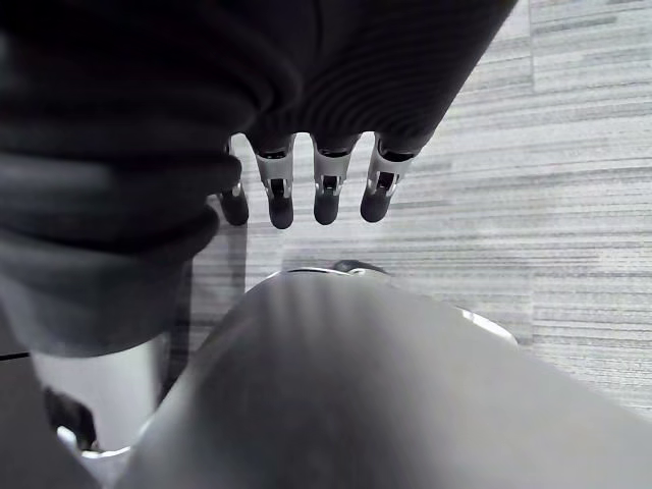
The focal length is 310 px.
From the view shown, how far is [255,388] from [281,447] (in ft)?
0.066

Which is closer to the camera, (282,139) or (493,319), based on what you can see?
(282,139)

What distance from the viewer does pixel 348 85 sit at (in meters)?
0.061

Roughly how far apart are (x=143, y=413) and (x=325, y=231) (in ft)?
1.799

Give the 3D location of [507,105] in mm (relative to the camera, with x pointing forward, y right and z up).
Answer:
(534, 333, 267)

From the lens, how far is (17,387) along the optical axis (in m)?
0.300

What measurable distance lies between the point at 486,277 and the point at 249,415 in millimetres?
543

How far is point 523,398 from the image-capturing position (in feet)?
0.394

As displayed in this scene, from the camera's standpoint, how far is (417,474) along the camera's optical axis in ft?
0.295

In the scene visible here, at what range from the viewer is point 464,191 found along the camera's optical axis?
550mm

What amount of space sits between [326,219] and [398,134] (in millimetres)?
100

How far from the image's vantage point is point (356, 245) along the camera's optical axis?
1.985 ft

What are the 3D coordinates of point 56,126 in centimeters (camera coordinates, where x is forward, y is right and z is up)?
(3.1, -2.7, 1.3)

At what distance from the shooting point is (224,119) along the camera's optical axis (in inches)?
1.79

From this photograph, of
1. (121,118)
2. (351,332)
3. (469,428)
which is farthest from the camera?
(351,332)

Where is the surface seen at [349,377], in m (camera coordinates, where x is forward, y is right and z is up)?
(0.110, 0.012, -0.043)

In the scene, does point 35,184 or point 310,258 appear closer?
point 35,184

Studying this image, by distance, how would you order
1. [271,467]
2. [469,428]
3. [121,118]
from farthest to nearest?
1. [469,428]
2. [271,467]
3. [121,118]

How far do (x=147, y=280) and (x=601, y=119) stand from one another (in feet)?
2.297

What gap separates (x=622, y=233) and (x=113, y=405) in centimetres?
67.5

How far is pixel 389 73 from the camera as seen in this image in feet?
0.202

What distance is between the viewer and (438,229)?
1.839 ft

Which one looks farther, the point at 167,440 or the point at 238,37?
the point at 167,440
